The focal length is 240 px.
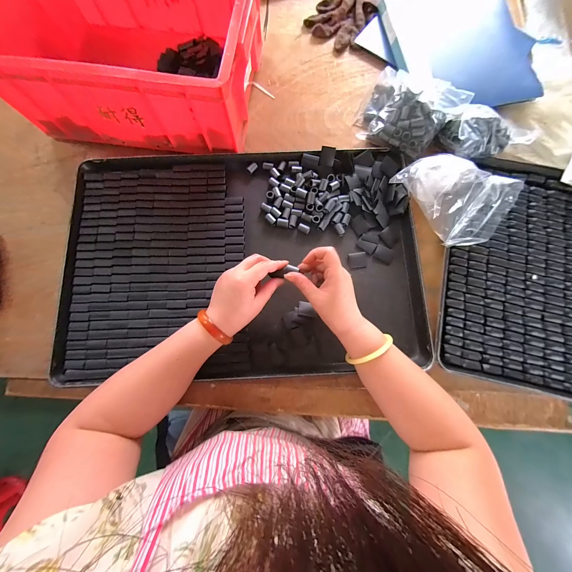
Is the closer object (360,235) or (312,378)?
(312,378)

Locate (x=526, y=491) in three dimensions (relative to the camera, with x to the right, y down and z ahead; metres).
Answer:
(1.103, 0.941, 1.108)

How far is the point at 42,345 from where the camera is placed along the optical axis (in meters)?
0.403

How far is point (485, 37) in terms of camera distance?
1.616 ft

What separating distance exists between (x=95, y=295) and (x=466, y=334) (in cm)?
61.1

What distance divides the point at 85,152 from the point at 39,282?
26.3 centimetres

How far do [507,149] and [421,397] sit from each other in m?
0.506

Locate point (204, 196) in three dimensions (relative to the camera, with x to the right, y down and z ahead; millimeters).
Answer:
(-147, -161, 435)

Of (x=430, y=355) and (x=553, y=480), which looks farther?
(x=553, y=480)

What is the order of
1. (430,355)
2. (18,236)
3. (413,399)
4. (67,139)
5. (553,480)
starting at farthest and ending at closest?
1. (553,480)
2. (67,139)
3. (18,236)
4. (430,355)
5. (413,399)

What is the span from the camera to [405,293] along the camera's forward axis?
16.54 inches

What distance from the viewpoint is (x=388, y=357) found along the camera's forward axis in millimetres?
323

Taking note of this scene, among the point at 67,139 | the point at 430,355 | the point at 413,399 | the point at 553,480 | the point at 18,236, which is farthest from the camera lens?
the point at 553,480

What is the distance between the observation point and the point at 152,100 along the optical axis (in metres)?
0.373

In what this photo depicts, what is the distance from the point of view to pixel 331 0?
53.6 cm

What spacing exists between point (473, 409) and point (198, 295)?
1.622ft

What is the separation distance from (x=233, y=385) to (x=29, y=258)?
1.388ft

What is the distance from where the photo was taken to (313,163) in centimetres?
44.7

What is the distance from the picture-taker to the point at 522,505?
1.106 metres

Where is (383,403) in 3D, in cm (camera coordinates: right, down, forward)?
(13.6, 16.5, 33.9)

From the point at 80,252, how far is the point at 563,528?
77.96 inches

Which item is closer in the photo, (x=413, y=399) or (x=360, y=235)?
(x=413, y=399)

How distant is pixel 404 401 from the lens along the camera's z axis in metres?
0.314
